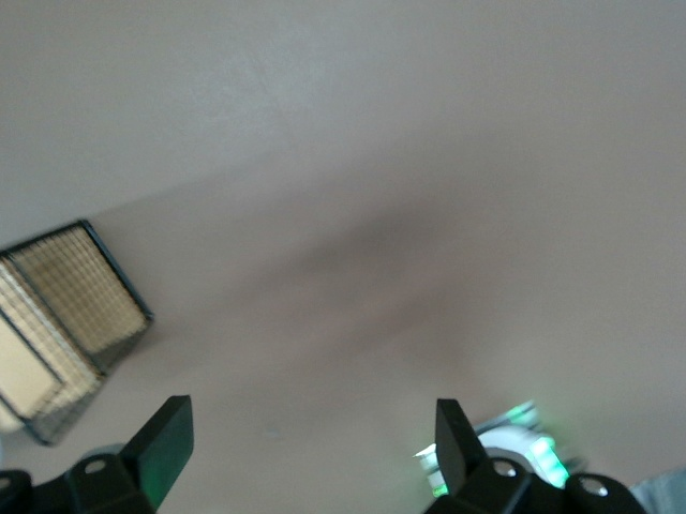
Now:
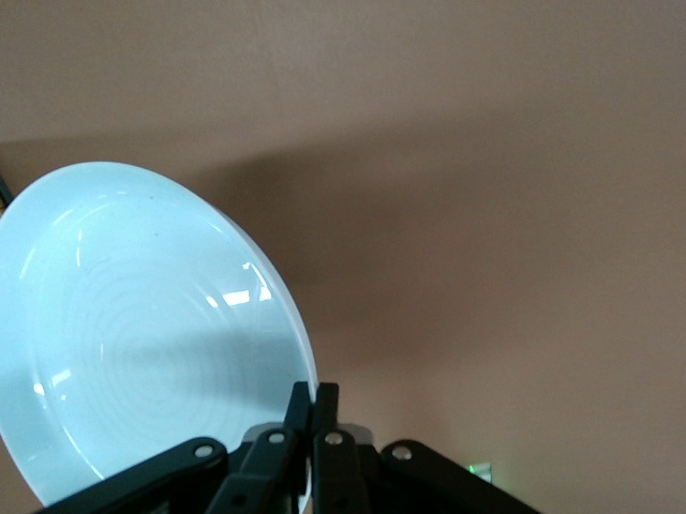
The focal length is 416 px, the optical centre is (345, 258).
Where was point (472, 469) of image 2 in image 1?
[515, 412]
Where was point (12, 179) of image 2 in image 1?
[109, 238]
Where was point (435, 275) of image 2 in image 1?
[441, 245]
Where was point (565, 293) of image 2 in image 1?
[550, 238]
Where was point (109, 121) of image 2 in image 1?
[173, 179]
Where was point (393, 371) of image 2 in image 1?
[426, 334]
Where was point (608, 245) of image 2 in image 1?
[573, 191]
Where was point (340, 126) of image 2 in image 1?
[341, 145]
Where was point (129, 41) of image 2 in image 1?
[179, 119]
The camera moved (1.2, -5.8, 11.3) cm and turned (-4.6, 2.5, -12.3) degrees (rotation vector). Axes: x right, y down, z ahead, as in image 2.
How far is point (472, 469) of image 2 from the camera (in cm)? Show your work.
Same point in image 1: (515, 412)
Lens distortion: small
With the camera's turn undone = (515, 412) rotated by (4.6, -2.5, 12.3) degrees = (458, 402)
Shift in y = 402 - 469 = -67 px
Pixels from centre = 402 - 258 = 144 px
Depth = (focal length · move down - pixels from centre · move ahead) / shift = (416 · (-5.8) - 144 · 11.3) / (-67) = (-2412.8 - 1627.2) / (-67) = -4040 / (-67) = 60.3 cm
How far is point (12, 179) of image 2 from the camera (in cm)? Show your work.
Same point in image 1: (109, 238)
Lens distortion: small
With the camera's turn undone = (109, 238) rotated by (4.6, -2.5, 12.3) degrees = (95, 150)
Shift in x = 95 - 12 = 83 px
Pixels from centre = 95 - 345 = -250 px
Depth = (focal length · move right - pixels from centre · move ahead) / shift = (416 · 1.2 - (-250) · 11.3) / 83 = (499.2 - (-2825)) / 83 = 3324.2 / 83 = 40.1 cm
